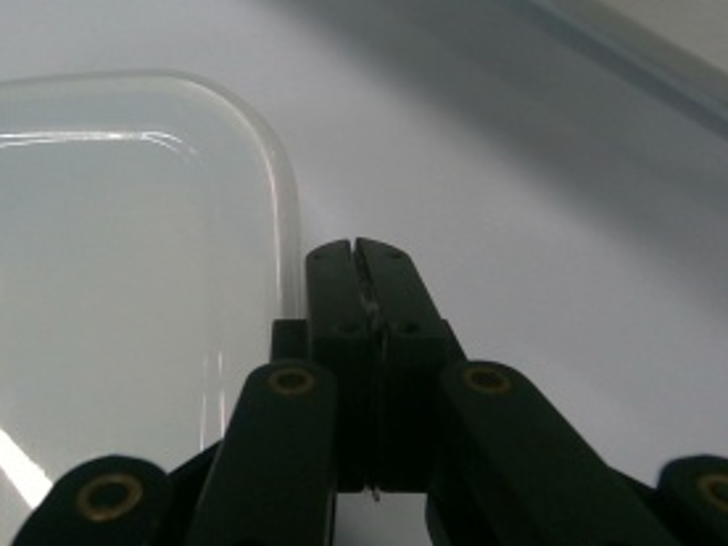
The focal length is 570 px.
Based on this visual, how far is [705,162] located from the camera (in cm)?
15.5

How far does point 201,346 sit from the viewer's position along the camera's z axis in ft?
0.522

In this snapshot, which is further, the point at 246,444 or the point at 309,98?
the point at 309,98

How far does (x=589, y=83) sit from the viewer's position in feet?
0.532

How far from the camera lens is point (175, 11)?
180 millimetres

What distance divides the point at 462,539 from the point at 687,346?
0.344 feet

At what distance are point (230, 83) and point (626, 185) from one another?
117mm

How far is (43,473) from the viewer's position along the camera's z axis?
15.6 cm

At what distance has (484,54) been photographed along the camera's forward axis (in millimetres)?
167

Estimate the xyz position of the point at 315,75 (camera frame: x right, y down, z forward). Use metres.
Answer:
(-0.015, -0.060, 0.171)

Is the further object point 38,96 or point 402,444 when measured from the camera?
point 38,96

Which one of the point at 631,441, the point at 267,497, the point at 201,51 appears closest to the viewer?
the point at 267,497

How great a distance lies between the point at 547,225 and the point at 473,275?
0.92 inches

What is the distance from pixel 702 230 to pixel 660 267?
14mm

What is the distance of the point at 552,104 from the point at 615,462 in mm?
94

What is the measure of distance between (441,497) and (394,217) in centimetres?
9.6

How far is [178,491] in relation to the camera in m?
0.061

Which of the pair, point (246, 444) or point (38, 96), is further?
point (38, 96)

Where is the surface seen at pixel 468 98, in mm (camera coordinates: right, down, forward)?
(29, -50, 165)

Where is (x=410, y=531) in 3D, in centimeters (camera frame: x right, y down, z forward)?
(1.1, 6.5, 14.7)

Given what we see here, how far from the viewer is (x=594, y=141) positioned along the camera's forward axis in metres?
0.159

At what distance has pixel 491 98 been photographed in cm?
16.4

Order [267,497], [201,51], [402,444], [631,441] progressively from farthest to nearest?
[201,51] > [631,441] > [402,444] > [267,497]
